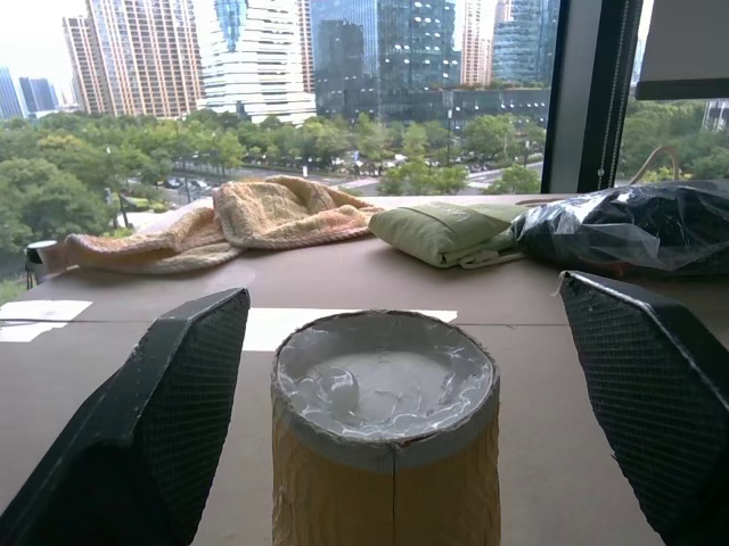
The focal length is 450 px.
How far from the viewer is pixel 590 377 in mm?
89

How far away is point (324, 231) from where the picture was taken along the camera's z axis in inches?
19.40

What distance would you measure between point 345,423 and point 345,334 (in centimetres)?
3.3

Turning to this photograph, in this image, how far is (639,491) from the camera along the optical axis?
73 millimetres

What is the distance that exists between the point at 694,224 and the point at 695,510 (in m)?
0.329

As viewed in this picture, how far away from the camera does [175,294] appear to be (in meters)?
0.382

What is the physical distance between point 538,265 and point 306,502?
0.358 meters

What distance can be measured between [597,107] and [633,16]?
0.497 feet

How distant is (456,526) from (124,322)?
0.313 meters

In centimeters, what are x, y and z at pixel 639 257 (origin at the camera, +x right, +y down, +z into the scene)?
(19.7, -1.1, 31.8)

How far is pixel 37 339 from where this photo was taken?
0.313 meters

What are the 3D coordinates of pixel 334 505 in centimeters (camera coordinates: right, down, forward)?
(-0.6, 4.8, 9.2)

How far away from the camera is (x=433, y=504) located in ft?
0.293

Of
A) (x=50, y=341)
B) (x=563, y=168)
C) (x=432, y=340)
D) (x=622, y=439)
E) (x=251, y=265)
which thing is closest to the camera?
(x=622, y=439)

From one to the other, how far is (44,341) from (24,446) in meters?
0.123

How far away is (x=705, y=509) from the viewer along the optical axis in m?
0.060

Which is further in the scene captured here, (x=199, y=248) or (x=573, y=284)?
(x=199, y=248)

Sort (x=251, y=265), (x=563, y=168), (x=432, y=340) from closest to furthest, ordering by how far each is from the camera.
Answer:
(x=432, y=340) < (x=251, y=265) < (x=563, y=168)

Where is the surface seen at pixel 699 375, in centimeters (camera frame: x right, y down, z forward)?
(4.7, 1.4, 6.2)

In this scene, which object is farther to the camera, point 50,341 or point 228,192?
point 228,192

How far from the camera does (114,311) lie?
35.5cm

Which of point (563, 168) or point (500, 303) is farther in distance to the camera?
point (563, 168)

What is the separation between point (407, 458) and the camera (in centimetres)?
8.6
